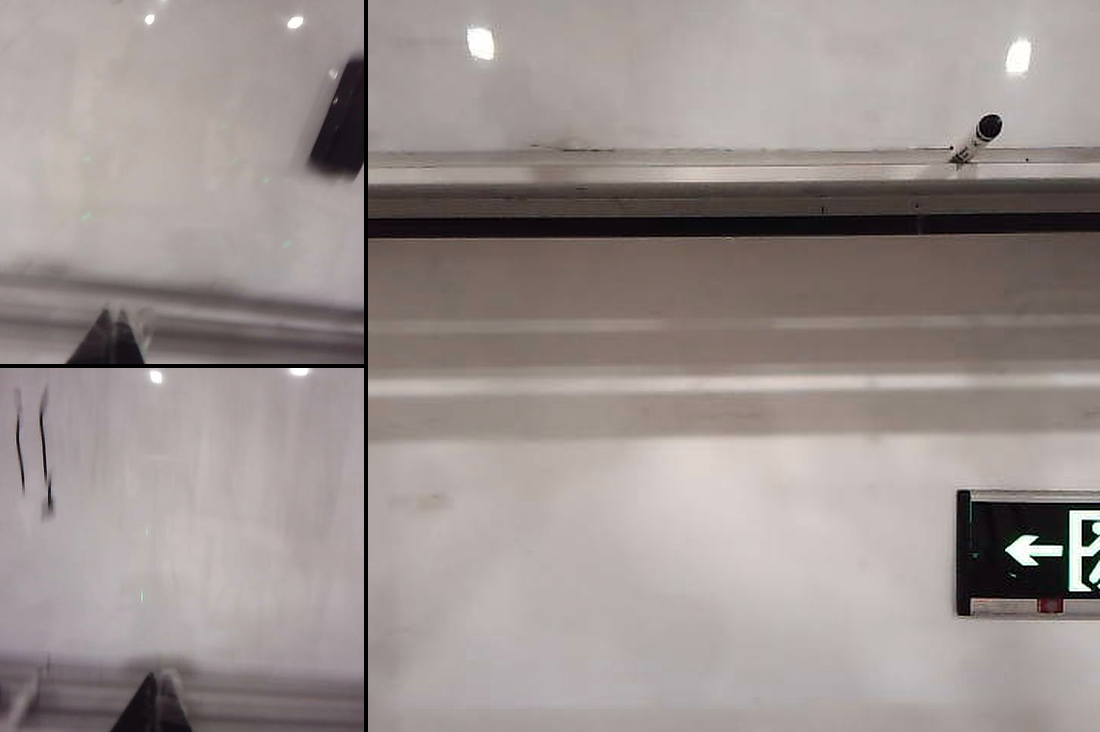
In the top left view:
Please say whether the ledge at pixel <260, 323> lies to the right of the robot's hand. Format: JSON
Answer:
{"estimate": true}
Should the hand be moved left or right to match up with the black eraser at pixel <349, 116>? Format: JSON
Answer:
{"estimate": "right"}
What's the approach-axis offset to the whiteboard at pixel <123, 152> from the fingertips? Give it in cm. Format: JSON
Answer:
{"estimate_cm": 28.3}
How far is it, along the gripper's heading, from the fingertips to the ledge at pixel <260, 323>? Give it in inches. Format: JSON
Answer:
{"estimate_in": 9.0}
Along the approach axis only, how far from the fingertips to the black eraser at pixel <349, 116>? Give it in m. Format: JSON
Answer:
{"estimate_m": 0.313}
